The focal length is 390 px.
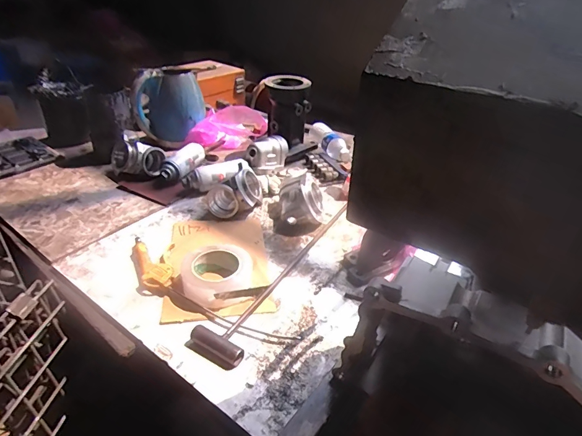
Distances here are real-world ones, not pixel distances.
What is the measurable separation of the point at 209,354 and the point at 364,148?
43.6 centimetres

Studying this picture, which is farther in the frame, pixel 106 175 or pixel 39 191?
pixel 106 175

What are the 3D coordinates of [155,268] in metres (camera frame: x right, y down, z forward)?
(-0.241, 0.090, 0.702)

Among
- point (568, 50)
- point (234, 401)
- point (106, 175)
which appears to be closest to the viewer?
point (568, 50)

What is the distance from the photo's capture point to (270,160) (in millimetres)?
1016

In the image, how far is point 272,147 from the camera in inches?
40.40

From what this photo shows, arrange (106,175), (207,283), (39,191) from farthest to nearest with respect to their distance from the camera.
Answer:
(106,175), (39,191), (207,283)

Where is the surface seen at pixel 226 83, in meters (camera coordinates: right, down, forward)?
(-0.225, -0.471, 1.383)

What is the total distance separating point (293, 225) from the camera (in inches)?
33.68

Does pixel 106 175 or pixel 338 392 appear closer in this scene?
pixel 338 392

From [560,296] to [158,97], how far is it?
3.778 ft

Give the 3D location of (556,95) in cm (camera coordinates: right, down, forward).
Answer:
(12.4, -5.7, 18.4)

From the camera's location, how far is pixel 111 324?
640 mm

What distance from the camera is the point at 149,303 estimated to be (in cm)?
66.4

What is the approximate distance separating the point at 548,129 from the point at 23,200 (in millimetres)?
1030

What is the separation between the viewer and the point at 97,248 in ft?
2.559

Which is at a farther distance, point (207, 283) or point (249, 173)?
point (249, 173)

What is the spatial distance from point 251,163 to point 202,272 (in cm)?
38.1

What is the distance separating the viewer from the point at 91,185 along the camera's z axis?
98.2 cm

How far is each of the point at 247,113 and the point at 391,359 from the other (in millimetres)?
974

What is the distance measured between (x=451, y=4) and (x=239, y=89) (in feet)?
4.194

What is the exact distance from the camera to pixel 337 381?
46.3cm

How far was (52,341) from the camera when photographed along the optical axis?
70.5 cm
